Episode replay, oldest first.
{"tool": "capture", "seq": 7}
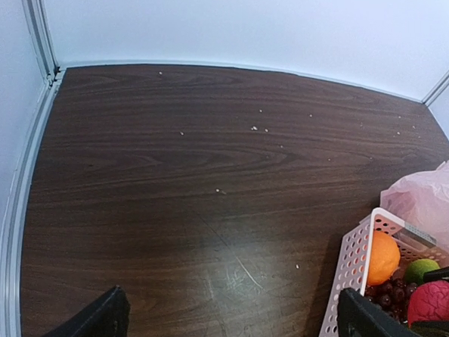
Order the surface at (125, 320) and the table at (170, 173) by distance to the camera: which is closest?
surface at (125, 320)
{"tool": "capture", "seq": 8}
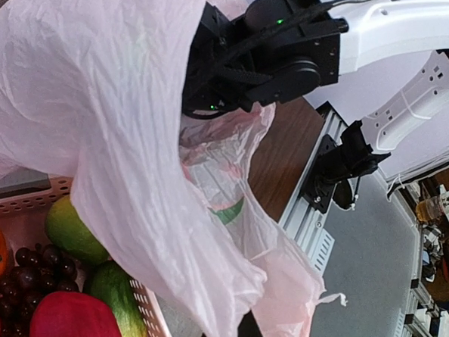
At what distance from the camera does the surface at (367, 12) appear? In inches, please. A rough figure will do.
5
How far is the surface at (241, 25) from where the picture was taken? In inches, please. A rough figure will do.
7
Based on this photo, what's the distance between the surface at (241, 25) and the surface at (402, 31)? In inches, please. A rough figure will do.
5
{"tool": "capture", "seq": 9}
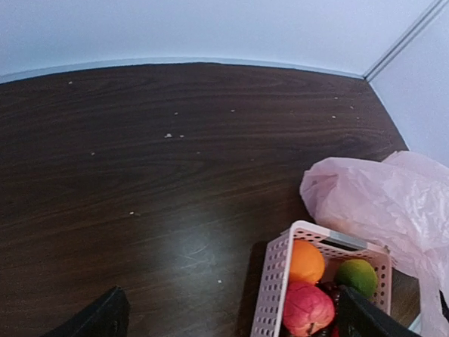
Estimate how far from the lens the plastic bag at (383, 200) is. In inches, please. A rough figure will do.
11
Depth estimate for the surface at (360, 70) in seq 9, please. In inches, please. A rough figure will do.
30
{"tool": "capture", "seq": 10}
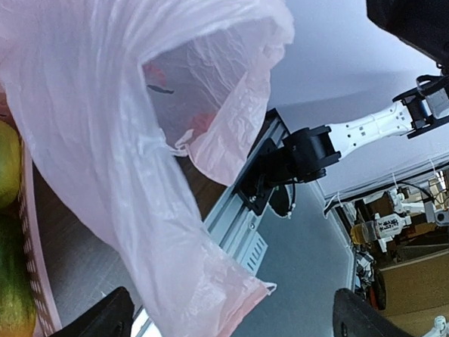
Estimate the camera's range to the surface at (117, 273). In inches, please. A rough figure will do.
9
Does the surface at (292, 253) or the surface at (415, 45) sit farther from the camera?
surface at (292, 253)
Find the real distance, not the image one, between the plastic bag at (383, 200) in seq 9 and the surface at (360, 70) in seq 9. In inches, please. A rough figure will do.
27
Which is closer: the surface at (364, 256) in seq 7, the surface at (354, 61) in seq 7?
surface at (364, 256) in seq 7
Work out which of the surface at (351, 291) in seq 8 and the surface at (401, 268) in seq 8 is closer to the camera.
surface at (351, 291) in seq 8
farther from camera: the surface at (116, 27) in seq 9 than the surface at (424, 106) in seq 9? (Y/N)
N.
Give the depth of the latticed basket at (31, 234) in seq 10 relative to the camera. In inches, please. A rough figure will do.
5
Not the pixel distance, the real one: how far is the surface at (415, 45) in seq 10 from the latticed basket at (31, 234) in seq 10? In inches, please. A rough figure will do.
11
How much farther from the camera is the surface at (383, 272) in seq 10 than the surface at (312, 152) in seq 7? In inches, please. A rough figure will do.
70
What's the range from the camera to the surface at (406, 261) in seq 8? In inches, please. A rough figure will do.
22
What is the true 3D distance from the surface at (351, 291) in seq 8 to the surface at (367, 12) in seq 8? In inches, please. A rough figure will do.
18
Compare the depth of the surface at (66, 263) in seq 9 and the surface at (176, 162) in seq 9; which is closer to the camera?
surface at (66, 263) in seq 9
